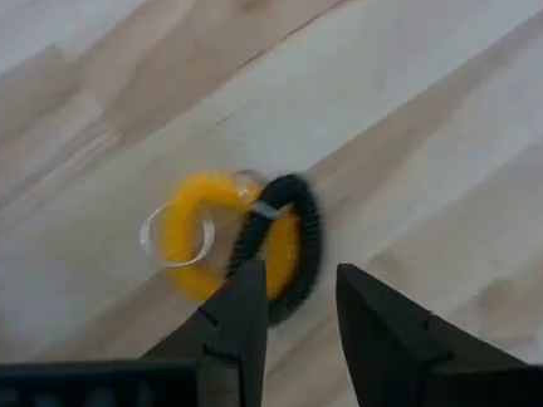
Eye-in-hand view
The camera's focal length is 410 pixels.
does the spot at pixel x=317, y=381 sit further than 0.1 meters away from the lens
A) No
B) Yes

B)

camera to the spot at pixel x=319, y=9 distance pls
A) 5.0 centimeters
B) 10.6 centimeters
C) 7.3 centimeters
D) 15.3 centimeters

D)

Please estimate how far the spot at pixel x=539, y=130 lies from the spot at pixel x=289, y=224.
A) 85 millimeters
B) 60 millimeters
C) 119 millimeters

C)

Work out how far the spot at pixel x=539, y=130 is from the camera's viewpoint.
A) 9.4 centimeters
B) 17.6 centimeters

B)

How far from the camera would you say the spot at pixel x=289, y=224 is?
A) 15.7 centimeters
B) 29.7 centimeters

A)

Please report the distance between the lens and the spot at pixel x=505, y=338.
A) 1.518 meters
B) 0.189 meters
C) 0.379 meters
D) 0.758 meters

B)

